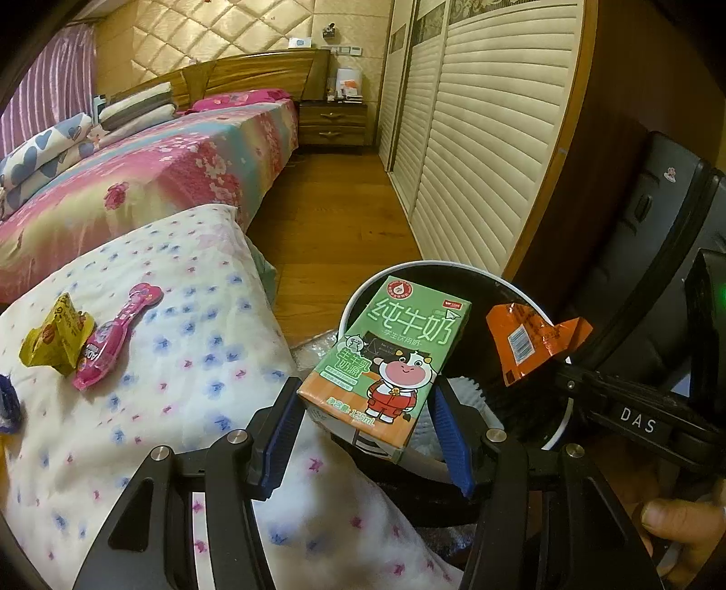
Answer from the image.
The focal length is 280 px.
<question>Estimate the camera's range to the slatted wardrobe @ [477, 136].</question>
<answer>63.6 centimeters.</answer>
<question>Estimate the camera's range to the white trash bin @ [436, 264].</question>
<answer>28.7 centimeters.</answer>
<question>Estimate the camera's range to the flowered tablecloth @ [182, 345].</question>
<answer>16.5 centimeters.</answer>
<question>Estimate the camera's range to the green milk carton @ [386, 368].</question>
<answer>11.0 centimeters.</answer>
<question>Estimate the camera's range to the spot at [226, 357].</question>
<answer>16.4 centimeters.</answer>
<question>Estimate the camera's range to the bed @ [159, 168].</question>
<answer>45.2 centimeters.</answer>
